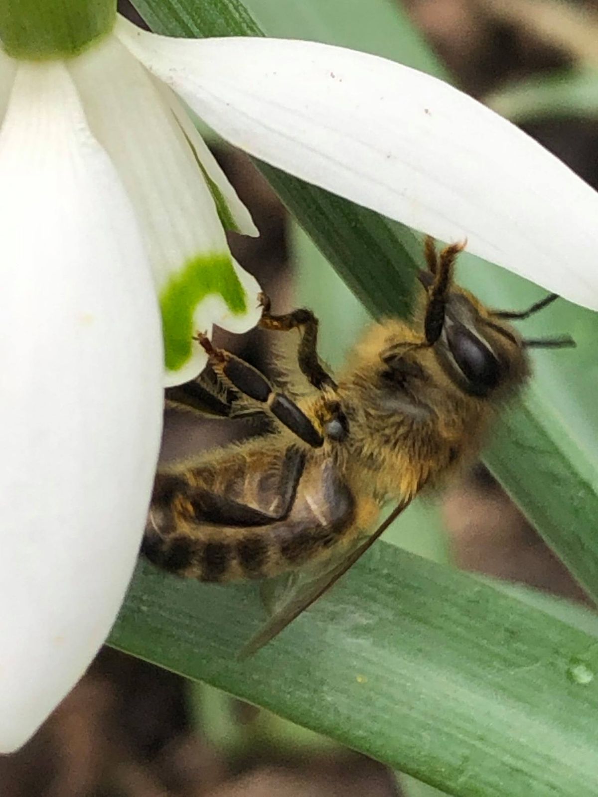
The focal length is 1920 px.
Now find how far the honeybee at pixel (337, 442) is from the spot at (173, 133). Use inches. Reply in plain English. Approximately 0.5 inches.
Now find how far the spot at (44, 93) is from the spot at (178, 208). Use inches. Reply in plain English. Approximately 0.2 inches.
Distance of the spot at (225, 120) from the lens? Use inches. Reply in plain English. The spot at (225, 120) sits about 1.7 inches away.
So how far away from us is the honeybee at pixel (337, 442) in this picture? Use inches. Reply in plain English. Depth: 2.2 inches.
Tell me the distance from the viewpoint to the spot at (173, 133). Use inches. Reply in plain English. The camera is 1.8 inches from the spot at (173, 133).
